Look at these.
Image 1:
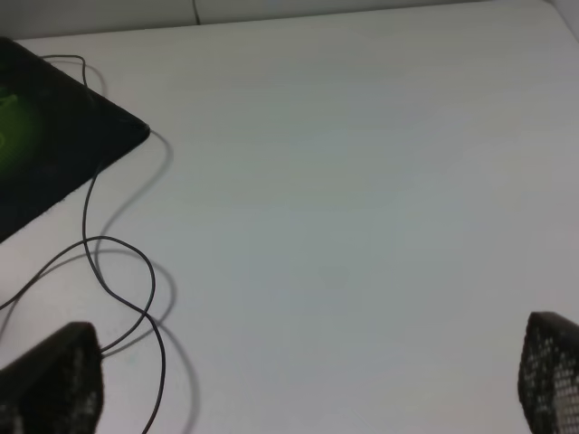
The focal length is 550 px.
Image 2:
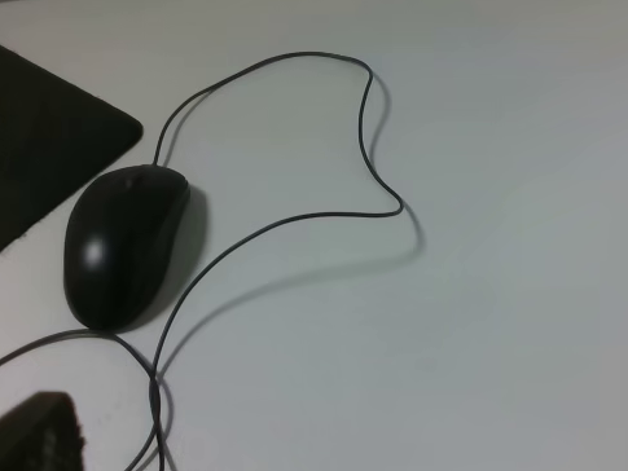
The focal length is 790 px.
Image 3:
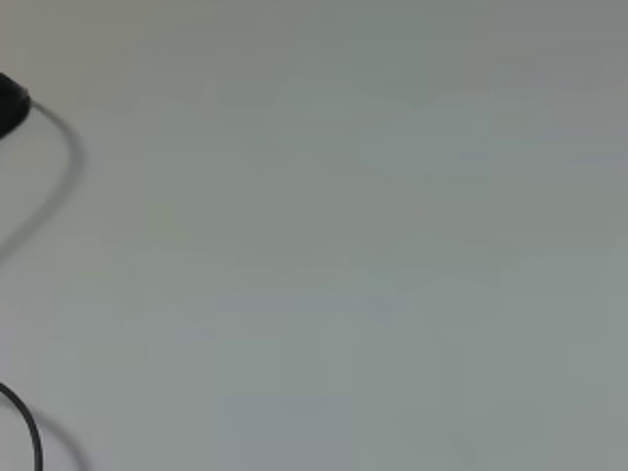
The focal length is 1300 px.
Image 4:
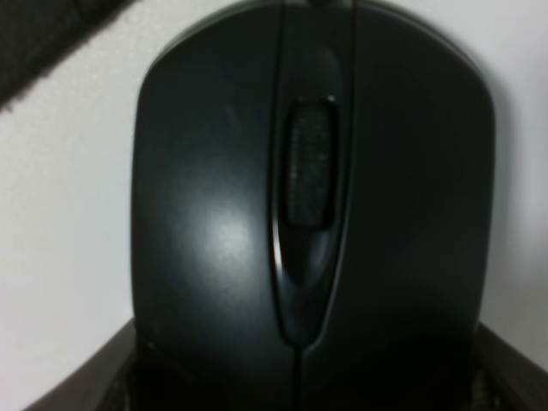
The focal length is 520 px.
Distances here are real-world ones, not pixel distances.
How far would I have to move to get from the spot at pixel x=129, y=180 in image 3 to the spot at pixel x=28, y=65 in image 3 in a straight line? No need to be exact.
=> roughly 9 cm
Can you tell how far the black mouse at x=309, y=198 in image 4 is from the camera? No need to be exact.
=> roughly 8 cm
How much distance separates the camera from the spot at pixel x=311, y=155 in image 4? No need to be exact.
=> roughly 8 cm
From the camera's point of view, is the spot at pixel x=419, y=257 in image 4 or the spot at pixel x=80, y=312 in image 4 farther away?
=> the spot at pixel x=80, y=312 in image 4
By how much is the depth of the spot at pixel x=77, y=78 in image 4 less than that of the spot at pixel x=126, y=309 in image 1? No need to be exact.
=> 32 cm
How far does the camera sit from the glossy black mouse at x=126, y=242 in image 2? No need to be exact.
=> roughly 45 cm
